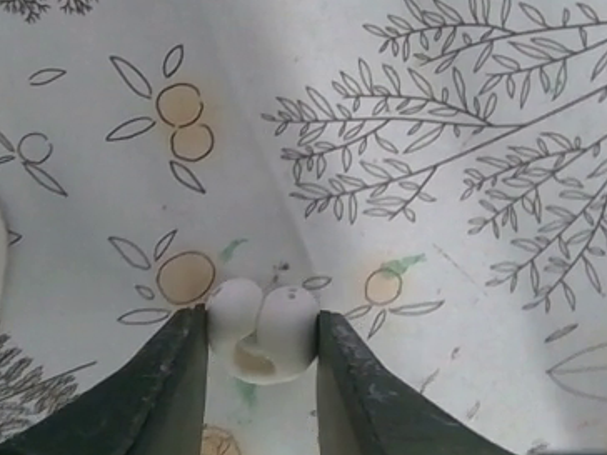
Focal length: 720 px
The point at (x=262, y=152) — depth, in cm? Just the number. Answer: 15
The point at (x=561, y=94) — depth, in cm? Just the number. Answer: 15
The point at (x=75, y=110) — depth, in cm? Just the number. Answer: 15
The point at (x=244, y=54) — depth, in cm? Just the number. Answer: 15
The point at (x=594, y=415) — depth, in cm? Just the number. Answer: 17
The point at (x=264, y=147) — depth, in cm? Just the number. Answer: 15
